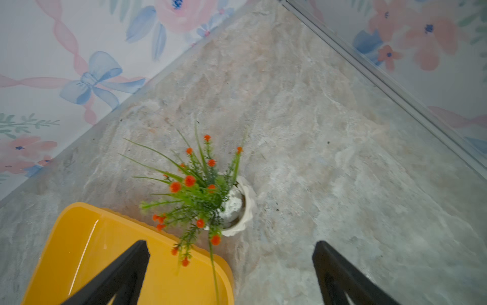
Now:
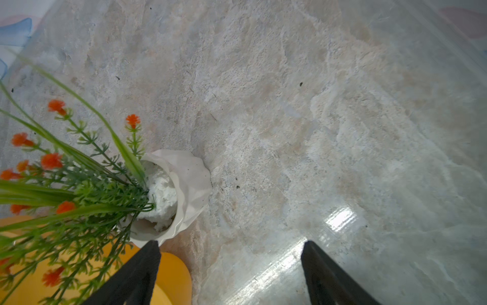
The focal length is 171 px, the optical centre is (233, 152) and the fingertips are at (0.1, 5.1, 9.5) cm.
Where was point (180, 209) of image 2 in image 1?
[247, 212]
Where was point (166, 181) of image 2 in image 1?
[233, 193]
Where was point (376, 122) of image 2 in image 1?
[384, 176]
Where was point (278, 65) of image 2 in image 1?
[312, 128]
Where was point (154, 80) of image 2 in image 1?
[223, 127]
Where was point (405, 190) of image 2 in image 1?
[411, 230]
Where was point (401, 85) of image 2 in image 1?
[401, 152]
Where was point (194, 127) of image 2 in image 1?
[248, 162]
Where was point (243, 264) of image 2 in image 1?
[278, 276]
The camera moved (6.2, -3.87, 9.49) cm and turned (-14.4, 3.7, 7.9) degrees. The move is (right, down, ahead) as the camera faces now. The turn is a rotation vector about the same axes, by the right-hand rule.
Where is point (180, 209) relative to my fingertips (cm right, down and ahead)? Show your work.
In image 1: (247, 212)
Lens distortion: small
Corrected for the turn = (247, 212) rotated by (14.4, -3.7, -7.9) degrees = (240, 165)
Parallax in x = 240 - 180 = 60 px
Pixels from centre = 240 - 233 = 7 px
Depth = (focal length * move right - pixels from centre * move ahead) / parallax = (171 * 6.2 - 7 * 9.49) / 60 = (1060.2 - 66.43) / 60 = 993.77 / 60 = 16.6 cm
Right of the camera ~ -5.1 cm
Down from the camera ~ 5.1 cm
From the fingertips = (right, down, depth) - fingertips = (-5.1, 5.1, 16.6) - (0.1, 5.1, 9.5) = (-5.2, 0.0, 7.1) cm
Would the fingertips close on that exact spot? no
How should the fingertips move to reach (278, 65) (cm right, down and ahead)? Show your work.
In image 1: (312, 128)
Lens distortion: small
Corrected for the turn = (312, 128) rotated by (14.4, -3.7, -7.9) degrees = (297, 72)
Parallax in x = 297 - 278 = 19 px
Pixels from centre = 297 - 233 = 64 px
Depth = (focal length * move right - pixels from centre * move ahead) / parallax = (171 * 6.2 - 64 * 9.49) / 19 = (1060.2 - 607.36) / 19 = 452.84 / 19 = 23.8 cm
Right of the camera ~ 6.3 cm
Down from the camera ~ -11.4 cm
From the fingertips = (right, down, depth) - fingertips = (6.3, -11.4, 23.8) - (0.1, 5.1, 9.5) = (6.2, -16.5, 14.3) cm
Would the fingertips close on that exact spot? no
